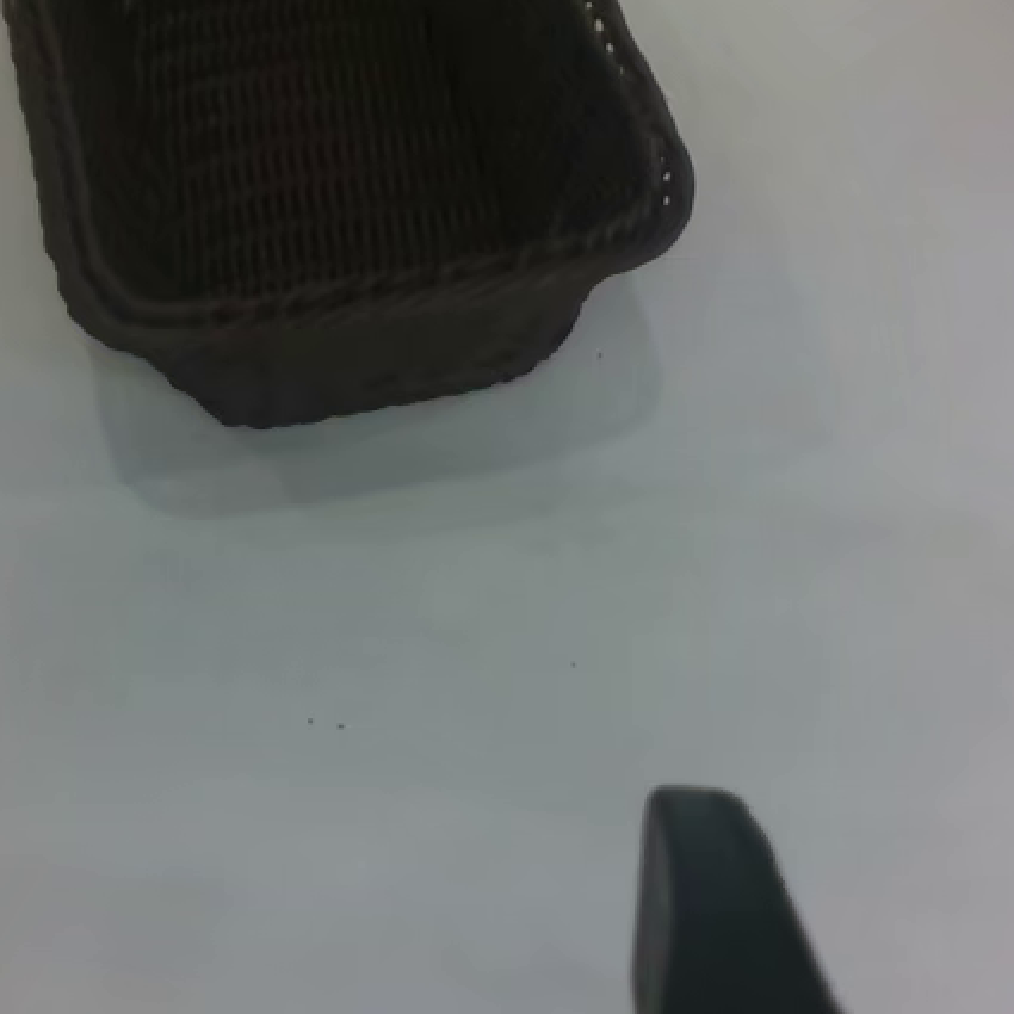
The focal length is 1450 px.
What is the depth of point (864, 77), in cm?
61.1
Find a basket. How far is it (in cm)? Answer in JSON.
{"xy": [344, 175], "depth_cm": 56.5}
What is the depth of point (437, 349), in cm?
47.2
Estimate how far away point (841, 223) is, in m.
0.570
